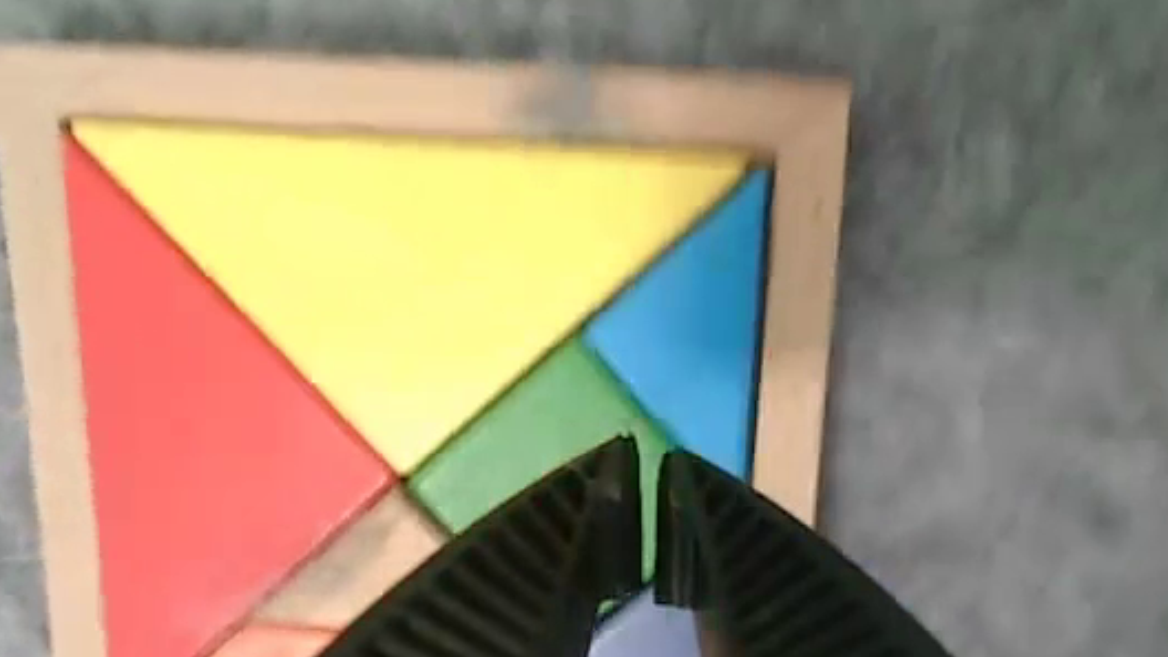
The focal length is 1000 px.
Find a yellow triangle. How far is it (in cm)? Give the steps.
Pixel: (414, 268)
Edge pixels: (393, 463), (410, 140)
Span in the image = sqrt((410 - 393)**2 + (463 - 140)**2) = 323 px
Physical span ~ 5.2 cm
Distance from the camera = focal length * physical span / span in the image = 1000 * 5.2 / 323 = 16.1 cm
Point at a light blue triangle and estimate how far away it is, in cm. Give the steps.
Pixel: (680, 335)
Edge pixels: (597, 314), (760, 326)
Span in the image = sqrt((760 - 597)**2 + (326 - 314)**2) = 163 px
Physical span ~ 2.5 cm
Distance from the camera = focal length * physical span / span in the image = 1000 * 2.5 / 163 = 15.3 cm
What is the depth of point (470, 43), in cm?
14.9
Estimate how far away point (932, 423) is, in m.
0.157
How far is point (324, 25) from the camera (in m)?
0.151
